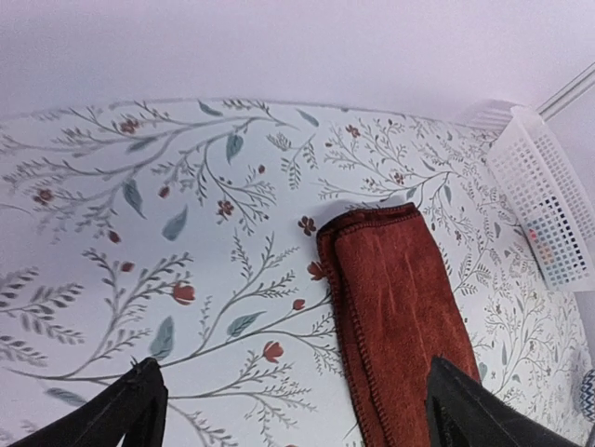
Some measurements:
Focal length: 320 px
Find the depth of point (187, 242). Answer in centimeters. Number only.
21.8

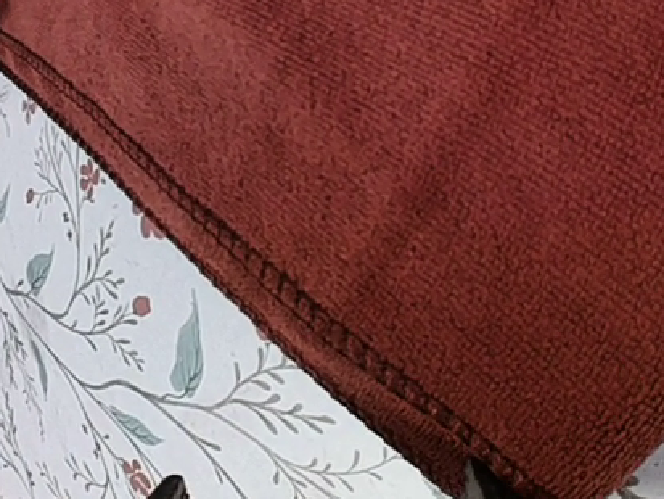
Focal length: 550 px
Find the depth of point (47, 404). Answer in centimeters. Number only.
21.0

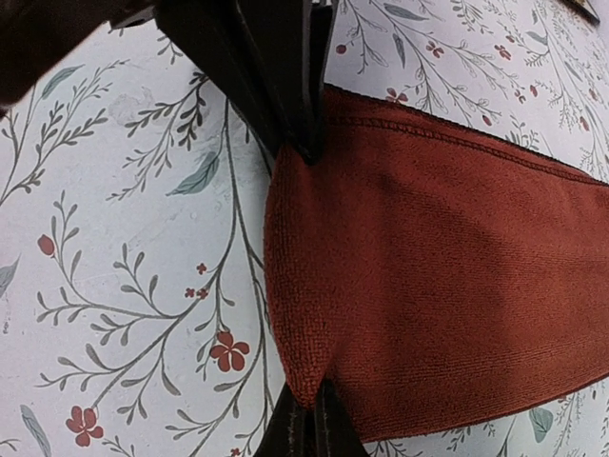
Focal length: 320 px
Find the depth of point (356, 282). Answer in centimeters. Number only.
11.7

